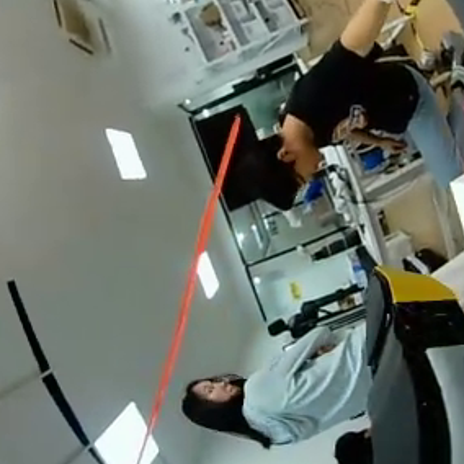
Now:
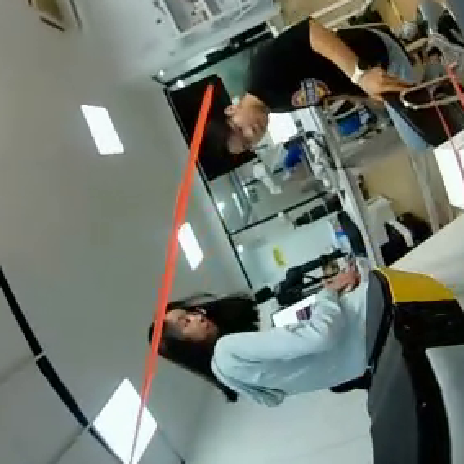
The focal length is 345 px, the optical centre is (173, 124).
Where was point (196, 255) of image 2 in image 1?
[213, 285]
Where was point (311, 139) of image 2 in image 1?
[333, 173]
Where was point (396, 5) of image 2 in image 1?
[421, 39]
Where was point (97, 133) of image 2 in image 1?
[120, 157]
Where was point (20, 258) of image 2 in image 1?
[34, 273]
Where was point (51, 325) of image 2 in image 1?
[61, 344]
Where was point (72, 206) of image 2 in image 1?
[91, 228]
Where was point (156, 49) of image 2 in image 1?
[183, 78]
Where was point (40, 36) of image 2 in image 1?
[68, 58]
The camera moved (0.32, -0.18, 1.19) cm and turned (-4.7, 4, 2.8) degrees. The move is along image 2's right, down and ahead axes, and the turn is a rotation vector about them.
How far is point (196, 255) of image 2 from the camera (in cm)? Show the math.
Match in image 1: (213, 285)
Lens distortion: too large to triangulate
Estimated depth ≈ 482.9 cm
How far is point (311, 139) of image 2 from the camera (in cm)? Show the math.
Match in image 1: (333, 173)
Lens distortion: too large to triangulate
Estimated depth ≈ 169.8 cm
